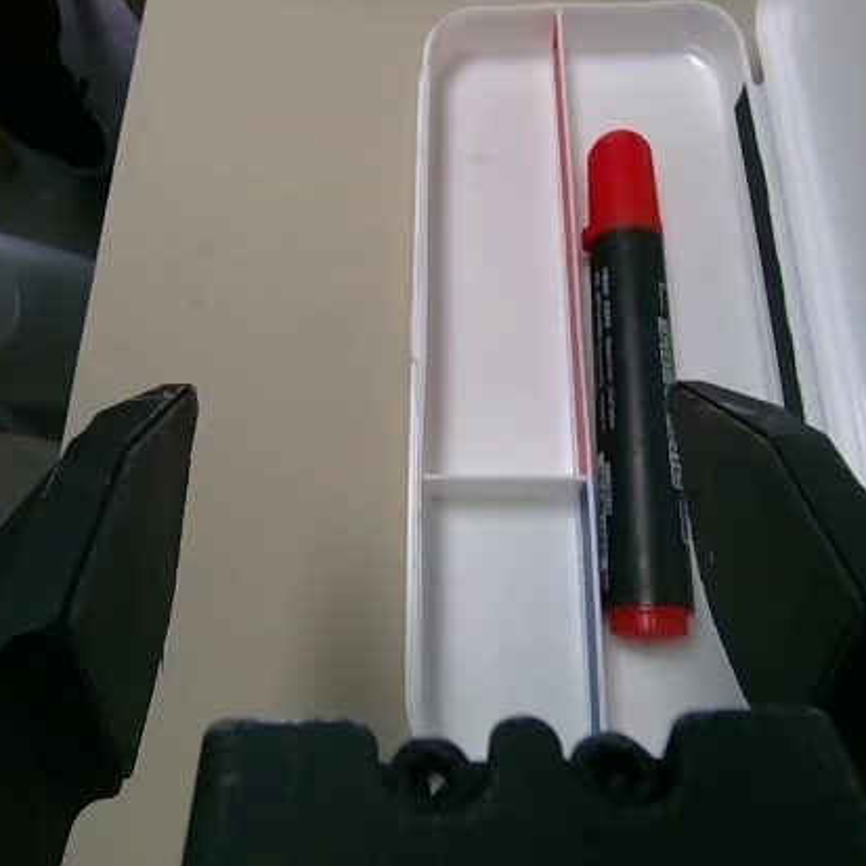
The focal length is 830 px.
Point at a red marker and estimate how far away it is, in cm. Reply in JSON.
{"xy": [644, 523], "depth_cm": 16.4}
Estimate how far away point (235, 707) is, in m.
0.179
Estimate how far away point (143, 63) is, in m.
0.263
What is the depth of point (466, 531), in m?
0.184
